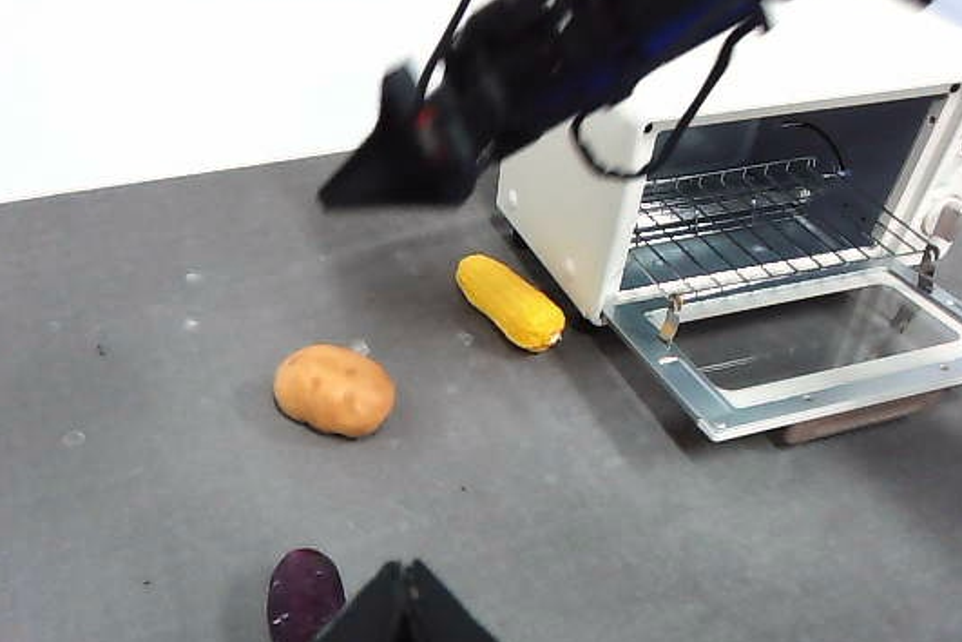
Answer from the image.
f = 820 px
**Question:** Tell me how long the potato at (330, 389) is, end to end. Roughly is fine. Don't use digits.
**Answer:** Nine centimetres

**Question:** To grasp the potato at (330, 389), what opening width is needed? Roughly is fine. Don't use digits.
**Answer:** Six centimetres

